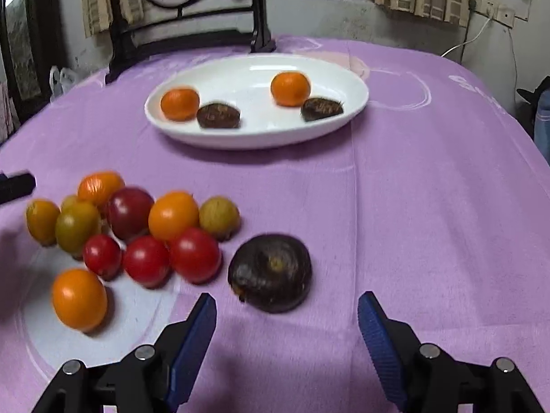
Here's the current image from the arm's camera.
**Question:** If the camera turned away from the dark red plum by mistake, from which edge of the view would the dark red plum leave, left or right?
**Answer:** Left

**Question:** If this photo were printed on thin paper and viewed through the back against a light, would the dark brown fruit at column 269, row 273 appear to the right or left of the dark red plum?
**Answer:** Left

